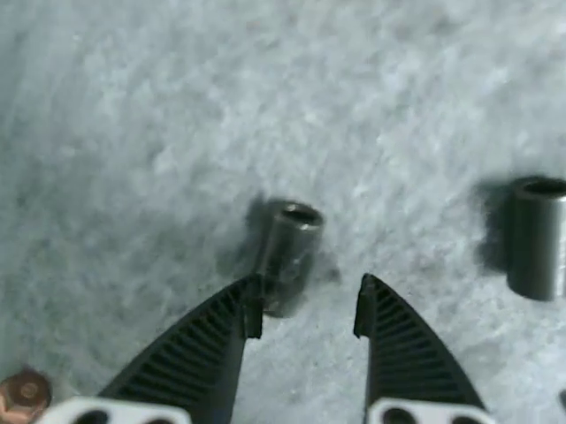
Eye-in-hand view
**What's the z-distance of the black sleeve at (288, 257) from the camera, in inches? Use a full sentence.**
In this image, the depth of the black sleeve at (288, 257) is roughly 5 inches.

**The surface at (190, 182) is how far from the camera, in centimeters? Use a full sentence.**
The surface at (190, 182) lies at roughly 13 centimeters from the camera.

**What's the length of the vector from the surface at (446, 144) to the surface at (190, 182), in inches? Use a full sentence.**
The distance from the surface at (446, 144) to the surface at (190, 182) is 3 inches.

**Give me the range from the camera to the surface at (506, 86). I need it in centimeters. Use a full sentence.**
The distance between the lens and the surface at (506, 86) is 11 centimeters.

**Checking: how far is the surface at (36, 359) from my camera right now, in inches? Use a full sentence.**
The camera is separated from the surface at (36, 359) by 6 inches.

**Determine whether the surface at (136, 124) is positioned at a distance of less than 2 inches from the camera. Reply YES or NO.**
NO

